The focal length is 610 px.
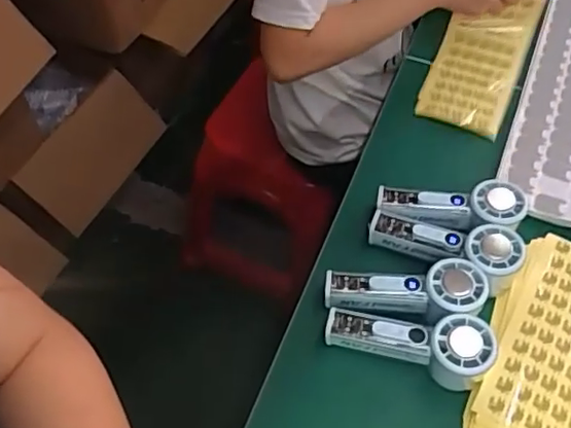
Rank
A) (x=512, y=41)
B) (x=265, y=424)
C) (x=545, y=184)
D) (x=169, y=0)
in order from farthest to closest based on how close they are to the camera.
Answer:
(x=169, y=0), (x=512, y=41), (x=545, y=184), (x=265, y=424)

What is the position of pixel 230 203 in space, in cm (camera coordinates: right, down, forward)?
(-13.6, -2.7, 152.1)

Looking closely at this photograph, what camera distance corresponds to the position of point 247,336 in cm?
117.6

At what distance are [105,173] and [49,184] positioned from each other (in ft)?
0.378

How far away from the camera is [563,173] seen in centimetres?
72.2

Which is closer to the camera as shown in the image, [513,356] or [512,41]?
[513,356]

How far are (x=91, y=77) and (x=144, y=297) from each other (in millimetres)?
530

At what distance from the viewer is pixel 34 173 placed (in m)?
1.253

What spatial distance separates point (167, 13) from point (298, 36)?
0.917 metres

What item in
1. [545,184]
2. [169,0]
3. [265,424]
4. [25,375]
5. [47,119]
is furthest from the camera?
[169,0]

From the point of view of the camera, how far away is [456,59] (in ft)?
2.749

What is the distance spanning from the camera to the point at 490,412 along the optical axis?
55.8cm

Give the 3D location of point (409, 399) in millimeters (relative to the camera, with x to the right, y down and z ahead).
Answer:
(120, 178, 589)

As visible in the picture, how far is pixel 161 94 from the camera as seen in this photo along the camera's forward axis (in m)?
1.503

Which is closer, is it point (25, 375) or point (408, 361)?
point (25, 375)

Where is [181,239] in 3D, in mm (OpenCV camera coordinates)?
(-270, 65, 1577)

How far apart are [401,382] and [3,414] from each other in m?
0.399

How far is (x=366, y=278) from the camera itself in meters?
0.613

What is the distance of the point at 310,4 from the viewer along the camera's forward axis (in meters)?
0.708

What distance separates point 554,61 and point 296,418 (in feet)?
1.921

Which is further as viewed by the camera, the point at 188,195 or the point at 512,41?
the point at 188,195

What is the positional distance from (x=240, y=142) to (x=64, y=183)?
16.87 inches

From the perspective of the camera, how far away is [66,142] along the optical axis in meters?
1.265
